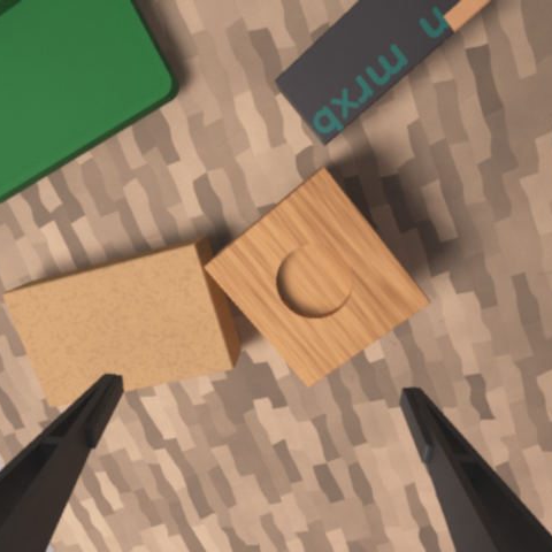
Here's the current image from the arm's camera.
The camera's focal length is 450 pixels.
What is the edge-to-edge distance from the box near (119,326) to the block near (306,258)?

approximately 7 mm

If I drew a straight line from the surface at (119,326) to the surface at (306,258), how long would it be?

approximately 112 mm

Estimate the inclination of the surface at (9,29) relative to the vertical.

approximately 90 degrees

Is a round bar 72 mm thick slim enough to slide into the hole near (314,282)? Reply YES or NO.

NO

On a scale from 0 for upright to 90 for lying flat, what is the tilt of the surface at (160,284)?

approximately 90 degrees

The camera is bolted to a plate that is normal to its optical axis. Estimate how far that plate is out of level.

approximately 15 degrees

